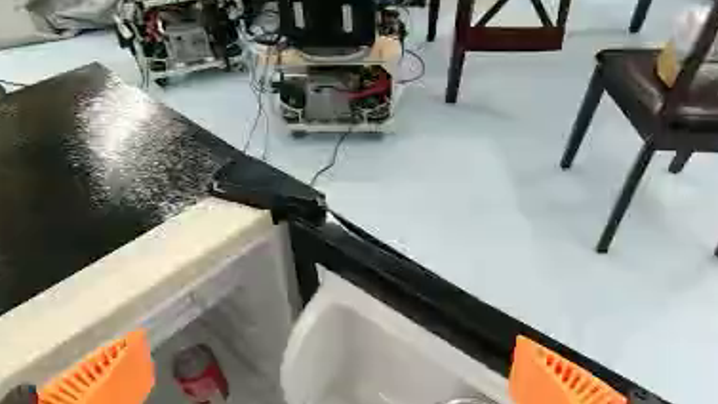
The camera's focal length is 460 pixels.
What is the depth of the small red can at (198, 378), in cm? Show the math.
Real span ~ 5.9 cm
Edges: (180, 388), (221, 367)
Apparent span = sqrt((221 - 180)**2 + (388 - 367)**2) = 46 px
Distance from the camera = focal length * real span / apparent span = 460 * 5.9 / 46 = 59.0 cm
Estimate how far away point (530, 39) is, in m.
1.672
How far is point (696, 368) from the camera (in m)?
1.079
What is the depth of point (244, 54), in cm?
230.9
